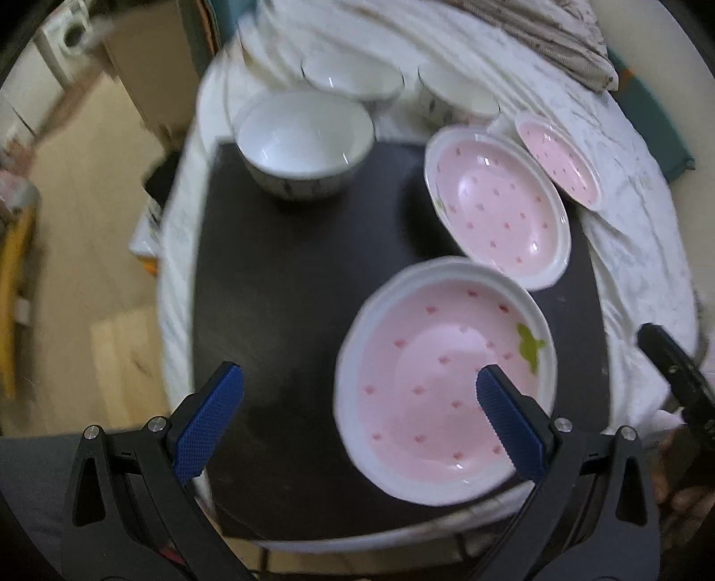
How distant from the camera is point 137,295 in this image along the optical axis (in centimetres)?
59.5

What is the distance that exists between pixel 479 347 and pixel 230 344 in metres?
0.20

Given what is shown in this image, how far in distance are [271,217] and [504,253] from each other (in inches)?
9.01

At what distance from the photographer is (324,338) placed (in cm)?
20.9

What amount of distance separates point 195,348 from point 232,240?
9.5cm

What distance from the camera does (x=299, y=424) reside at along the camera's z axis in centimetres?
18.9

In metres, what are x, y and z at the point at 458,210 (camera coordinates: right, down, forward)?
(0.098, -0.076, 0.255)

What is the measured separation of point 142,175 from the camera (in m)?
0.67

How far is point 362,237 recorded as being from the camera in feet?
0.77

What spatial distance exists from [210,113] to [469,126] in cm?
29.8

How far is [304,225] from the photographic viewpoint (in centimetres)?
22.7

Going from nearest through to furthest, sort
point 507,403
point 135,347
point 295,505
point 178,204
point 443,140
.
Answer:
point 507,403
point 295,505
point 178,204
point 443,140
point 135,347

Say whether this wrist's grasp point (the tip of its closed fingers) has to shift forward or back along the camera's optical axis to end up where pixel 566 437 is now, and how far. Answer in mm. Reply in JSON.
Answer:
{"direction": "back", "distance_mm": 78}

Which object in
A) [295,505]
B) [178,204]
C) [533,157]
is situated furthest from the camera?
[533,157]

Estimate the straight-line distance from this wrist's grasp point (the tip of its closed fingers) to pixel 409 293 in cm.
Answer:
8.1

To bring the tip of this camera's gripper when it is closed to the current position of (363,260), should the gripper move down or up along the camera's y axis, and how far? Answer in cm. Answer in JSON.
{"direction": "up", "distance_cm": 5.7}

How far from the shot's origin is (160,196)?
1.396 feet

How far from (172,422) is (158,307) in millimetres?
184

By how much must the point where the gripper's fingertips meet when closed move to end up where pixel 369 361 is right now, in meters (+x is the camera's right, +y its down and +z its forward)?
(0.008, 0.017, 0.059)

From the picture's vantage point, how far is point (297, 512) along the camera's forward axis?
169 millimetres

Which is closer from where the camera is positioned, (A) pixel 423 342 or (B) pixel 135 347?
(A) pixel 423 342

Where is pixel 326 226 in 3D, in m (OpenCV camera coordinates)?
(-0.028, -0.052, 0.231)

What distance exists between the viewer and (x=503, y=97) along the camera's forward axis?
34.3 cm

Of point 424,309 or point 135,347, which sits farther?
point 135,347

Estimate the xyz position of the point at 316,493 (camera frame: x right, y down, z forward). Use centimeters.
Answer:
(-3.5, 16.9, 17.7)

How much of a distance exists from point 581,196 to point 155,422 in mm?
514
